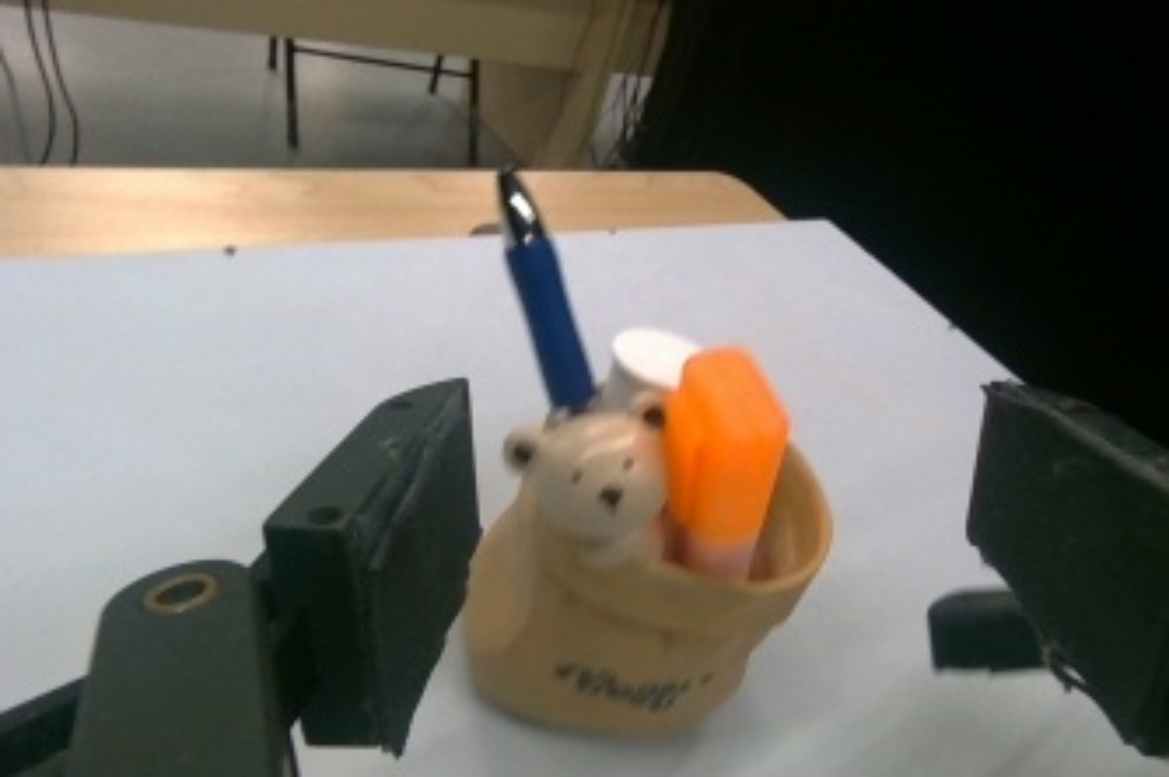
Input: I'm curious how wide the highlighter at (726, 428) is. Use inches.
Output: 0.9 in.
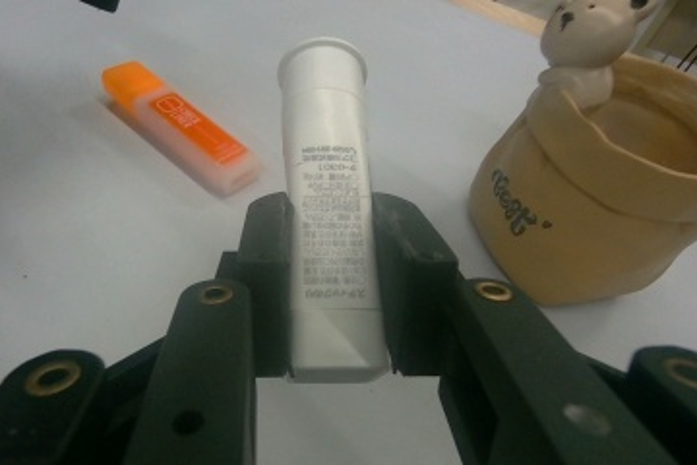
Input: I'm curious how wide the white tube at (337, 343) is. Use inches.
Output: 0.6 in.
